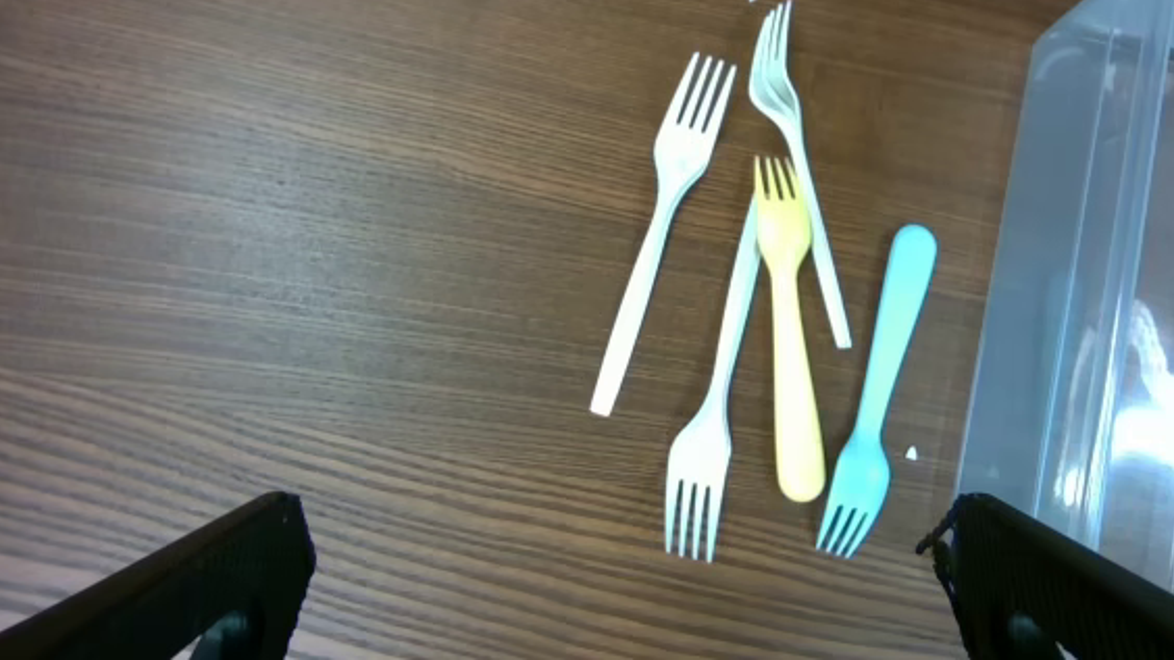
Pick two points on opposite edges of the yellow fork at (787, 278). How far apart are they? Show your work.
Physical size ≈ 15.6 cm
Edges: (778, 159), (806, 499)
Size in the image = √((806 − 778)² + (499 − 159)²) = 341 px
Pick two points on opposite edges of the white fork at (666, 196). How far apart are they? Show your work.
Physical size ≈ 17.5 cm
Edges: (595, 410), (712, 59)
Size in the image = √((712 − 595)² + (410 − 59)²) = 370 px
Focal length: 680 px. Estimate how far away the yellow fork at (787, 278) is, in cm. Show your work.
Distance from the camera = focal length × physical size ÷ size in the image = 680 × 15.6 ÷ 341 = 31.1 cm
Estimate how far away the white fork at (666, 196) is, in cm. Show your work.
Distance from the camera = focal length × physical size ÷ size in the image = 680 × 17.5 ÷ 370 = 32.2 cm
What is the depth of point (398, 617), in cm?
28.2
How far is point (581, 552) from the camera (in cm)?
29.1
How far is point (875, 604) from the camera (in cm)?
29.8
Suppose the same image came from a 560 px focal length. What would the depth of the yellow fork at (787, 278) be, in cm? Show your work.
Distance from the camera = focal length × physical size ÷ size in the image = 560 × 15.6 ÷ 341 = 25.6 cm
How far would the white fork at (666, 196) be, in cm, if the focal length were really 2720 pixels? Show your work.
Distance from the camera = focal length × physical size ÷ size in the image = 2720 × 17.5 ÷ 370 = 128.6 cm
